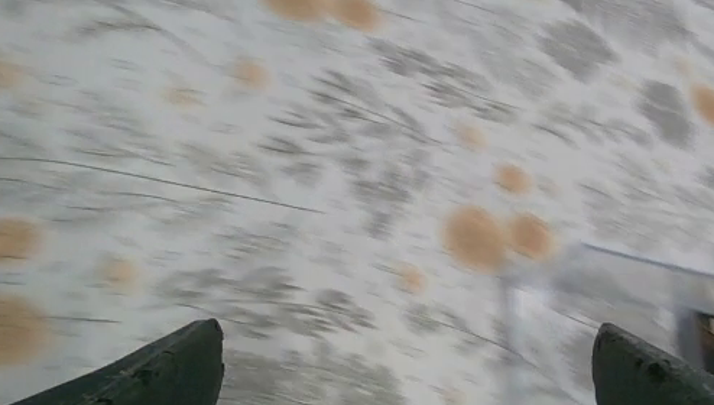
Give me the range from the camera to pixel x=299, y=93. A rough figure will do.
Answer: 36 centimeters.
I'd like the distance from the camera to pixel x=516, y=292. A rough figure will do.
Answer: 35 centimeters.
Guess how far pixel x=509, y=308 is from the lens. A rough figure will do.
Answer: 34 centimeters.
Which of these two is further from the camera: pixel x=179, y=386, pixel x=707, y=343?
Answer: Pixel x=707, y=343.
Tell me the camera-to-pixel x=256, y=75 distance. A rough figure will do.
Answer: 35 centimeters.
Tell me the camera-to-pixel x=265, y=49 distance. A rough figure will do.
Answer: 36 centimeters.
